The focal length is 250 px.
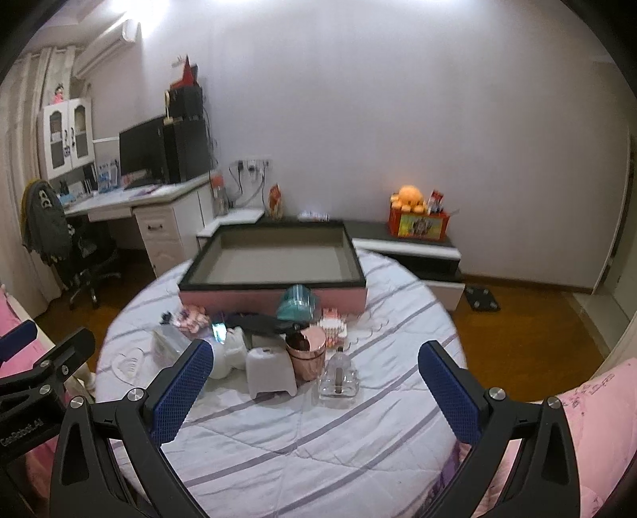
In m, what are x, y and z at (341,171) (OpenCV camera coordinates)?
(0.165, -0.608, 1.371)

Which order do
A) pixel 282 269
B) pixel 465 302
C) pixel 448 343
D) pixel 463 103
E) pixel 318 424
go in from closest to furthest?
pixel 318 424
pixel 448 343
pixel 282 269
pixel 463 103
pixel 465 302

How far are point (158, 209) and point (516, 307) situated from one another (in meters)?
2.42

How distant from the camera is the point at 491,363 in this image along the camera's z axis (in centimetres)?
101.1

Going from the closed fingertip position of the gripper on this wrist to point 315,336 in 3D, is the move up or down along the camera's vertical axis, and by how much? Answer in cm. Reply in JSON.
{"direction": "down", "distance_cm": 3.4}

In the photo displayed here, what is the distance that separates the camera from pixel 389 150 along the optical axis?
125.9 cm

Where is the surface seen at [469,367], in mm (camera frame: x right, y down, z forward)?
(794, 485, 1009)

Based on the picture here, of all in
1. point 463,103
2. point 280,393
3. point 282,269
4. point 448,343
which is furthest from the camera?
point 463,103

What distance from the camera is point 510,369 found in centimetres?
95.4

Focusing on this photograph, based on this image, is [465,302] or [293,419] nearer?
[293,419]

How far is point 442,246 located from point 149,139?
196.1cm

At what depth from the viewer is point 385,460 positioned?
180 millimetres

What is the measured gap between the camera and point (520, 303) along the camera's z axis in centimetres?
140.3

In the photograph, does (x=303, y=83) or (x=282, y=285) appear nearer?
(x=282, y=285)

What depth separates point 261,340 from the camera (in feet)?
0.94

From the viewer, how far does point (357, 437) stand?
8.07 inches

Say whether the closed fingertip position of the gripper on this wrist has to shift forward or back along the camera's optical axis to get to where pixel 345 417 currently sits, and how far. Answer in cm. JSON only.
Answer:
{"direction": "forward", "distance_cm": 9.7}

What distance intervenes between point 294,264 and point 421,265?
966mm

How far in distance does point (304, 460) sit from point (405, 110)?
5.051 feet

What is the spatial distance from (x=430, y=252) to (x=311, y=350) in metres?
1.14

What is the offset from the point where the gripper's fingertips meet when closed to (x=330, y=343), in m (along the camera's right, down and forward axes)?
(0.020, 0.054, 0.180)

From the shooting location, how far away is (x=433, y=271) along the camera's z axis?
4.029 feet

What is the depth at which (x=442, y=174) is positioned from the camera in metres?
1.28

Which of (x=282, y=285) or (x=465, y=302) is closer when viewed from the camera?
(x=282, y=285)

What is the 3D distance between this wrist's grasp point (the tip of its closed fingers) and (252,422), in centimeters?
16.5

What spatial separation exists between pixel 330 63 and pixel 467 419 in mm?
1562

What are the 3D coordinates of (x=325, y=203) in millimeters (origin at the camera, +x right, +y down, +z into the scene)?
(71, -438, 1494)
